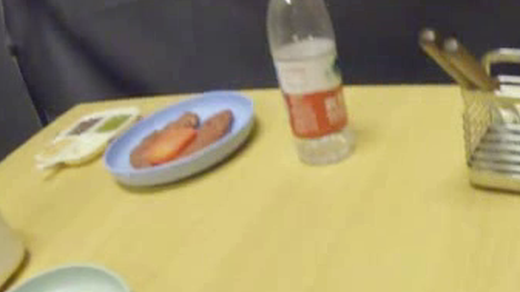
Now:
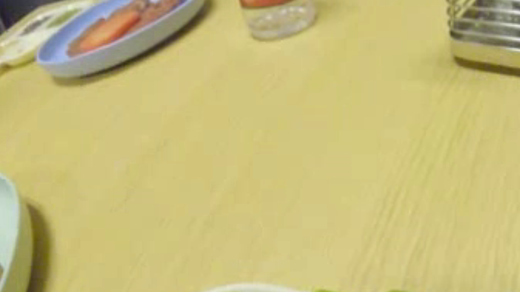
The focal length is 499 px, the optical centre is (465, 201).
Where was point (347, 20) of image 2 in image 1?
[382, 148]
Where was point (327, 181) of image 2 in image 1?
[385, 283]
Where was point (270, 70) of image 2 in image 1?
[323, 191]
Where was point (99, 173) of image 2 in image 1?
[187, 272]
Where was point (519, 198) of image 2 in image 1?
out of view
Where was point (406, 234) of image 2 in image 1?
out of view
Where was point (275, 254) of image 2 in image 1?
out of view
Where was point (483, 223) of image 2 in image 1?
out of view
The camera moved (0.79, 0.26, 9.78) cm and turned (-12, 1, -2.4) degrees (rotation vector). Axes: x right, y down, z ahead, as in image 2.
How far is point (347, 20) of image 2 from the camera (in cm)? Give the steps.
In image 1: (382, 148)
Lens distortion: too large to triangulate
Estimated depth ≈ 39.5 cm
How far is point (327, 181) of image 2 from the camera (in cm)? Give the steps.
In image 1: (385, 283)
Lens distortion: too large to triangulate
Estimated depth ≈ 25.8 cm
